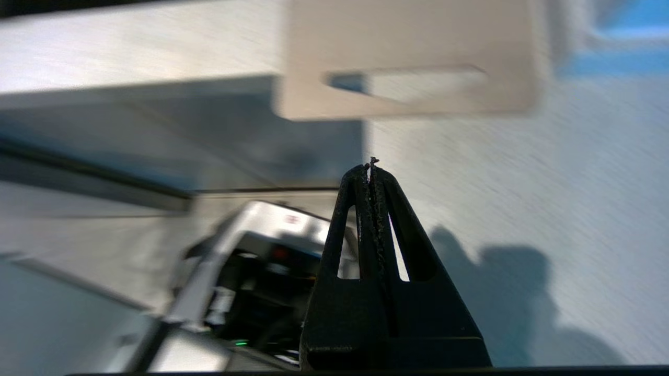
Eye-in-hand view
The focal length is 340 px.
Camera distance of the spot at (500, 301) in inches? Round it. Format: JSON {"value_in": 12}
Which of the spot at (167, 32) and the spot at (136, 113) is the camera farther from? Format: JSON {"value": "spot at (136, 113)"}
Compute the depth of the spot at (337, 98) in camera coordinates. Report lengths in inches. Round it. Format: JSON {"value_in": 14}
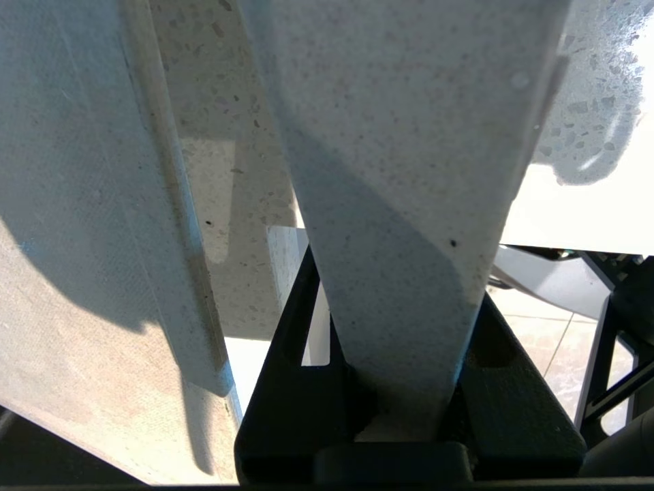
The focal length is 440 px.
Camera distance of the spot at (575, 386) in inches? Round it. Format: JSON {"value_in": 59}
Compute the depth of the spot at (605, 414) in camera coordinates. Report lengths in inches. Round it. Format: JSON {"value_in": 20}
